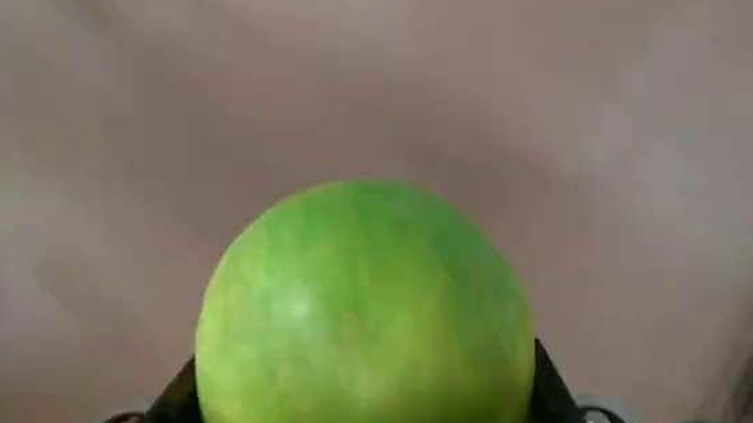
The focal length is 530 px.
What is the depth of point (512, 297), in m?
0.117
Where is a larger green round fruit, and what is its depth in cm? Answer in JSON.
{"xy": [367, 335], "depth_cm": 9.8}
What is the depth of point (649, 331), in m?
0.496
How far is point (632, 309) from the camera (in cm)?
50.1
